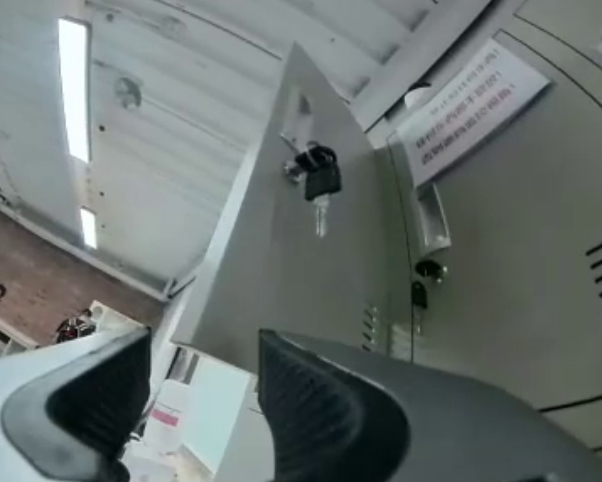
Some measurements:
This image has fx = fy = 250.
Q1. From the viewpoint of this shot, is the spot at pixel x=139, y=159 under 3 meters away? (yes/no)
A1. Yes

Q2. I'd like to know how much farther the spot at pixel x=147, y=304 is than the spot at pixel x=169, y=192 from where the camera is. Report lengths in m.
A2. 1.7 meters

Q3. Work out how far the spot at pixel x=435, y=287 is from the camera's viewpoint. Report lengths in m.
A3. 0.3 meters

